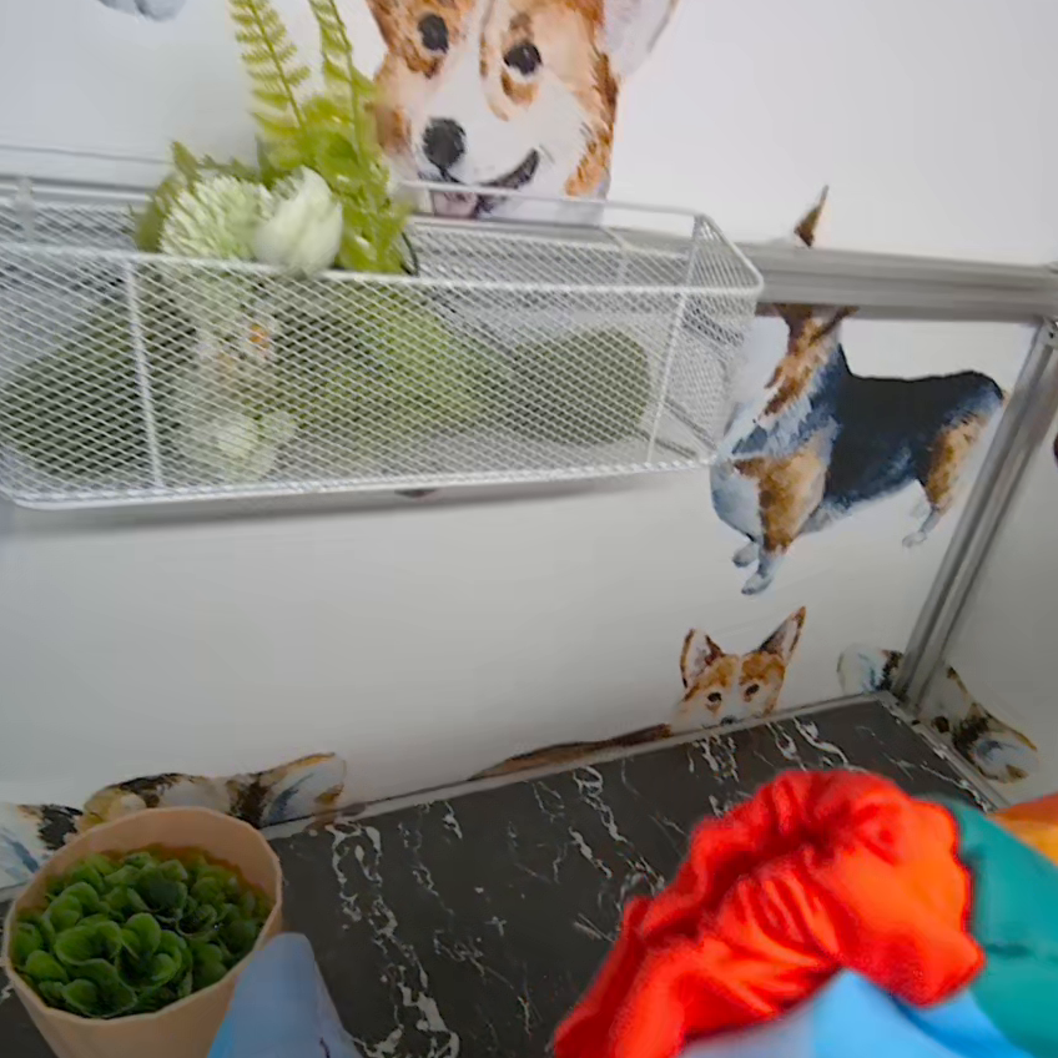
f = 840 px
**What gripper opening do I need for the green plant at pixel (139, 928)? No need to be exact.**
82 millimeters

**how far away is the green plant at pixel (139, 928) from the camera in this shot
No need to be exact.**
440 millimeters

